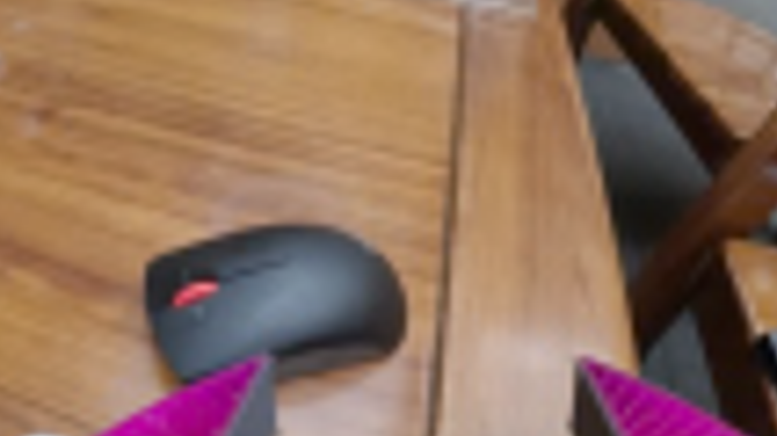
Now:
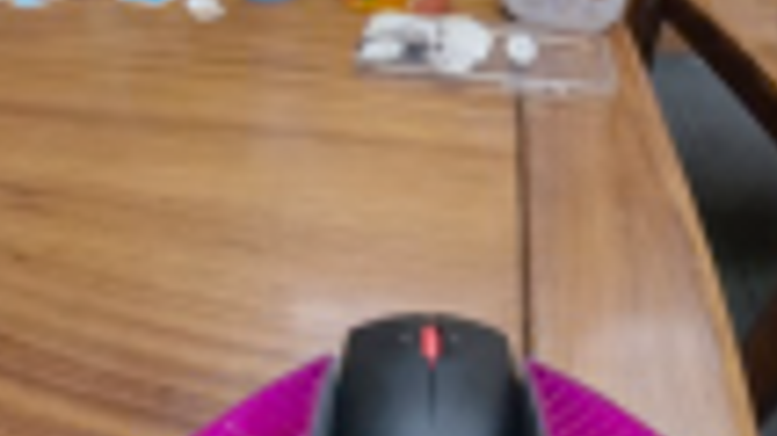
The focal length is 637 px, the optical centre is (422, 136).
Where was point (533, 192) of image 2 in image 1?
[467, 60]
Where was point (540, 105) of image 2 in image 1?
[478, 16]
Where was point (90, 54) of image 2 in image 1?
out of view
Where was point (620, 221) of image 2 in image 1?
[525, 86]
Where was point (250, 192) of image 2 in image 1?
[274, 31]
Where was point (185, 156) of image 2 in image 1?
[226, 6]
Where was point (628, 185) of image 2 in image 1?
[534, 70]
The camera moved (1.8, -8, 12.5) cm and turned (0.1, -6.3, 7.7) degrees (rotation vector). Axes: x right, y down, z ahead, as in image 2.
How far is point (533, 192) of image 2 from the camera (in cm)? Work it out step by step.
In image 1: (467, 60)
Lens distortion: small
With the camera's turn undone = (467, 60) rotated by (-0.1, 6.3, -7.7) degrees = (527, 50)
Parallax in y = 50 - 192 = -142 px
Pixels from centre = 50 - 136 = -86 px
Depth = (focal length · move down - pixels from centre · move ahead) / parallax = (637 · (-8) - (-86) · 12.5) / (-142) = (-5096 - (-1075)) / (-142) = -4021 / (-142) = 28.3 cm
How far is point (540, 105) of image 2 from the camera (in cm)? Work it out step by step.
In image 1: (478, 16)
Lens distortion: small
With the camera's turn undone = (478, 16) rotated by (-0.1, 6.3, -7.7) degrees = (532, 4)
Parallax in y = 4 - 105 = -101 px
Pixels from centre = 4 - 136 = -132 px
Depth = (focal length · move down - pixels from centre · move ahead) / parallax = (637 · (-8) - (-132) · 12.5) / (-101) = (-5096 - (-1650)) / (-101) = -3446 / (-101) = 34.1 cm
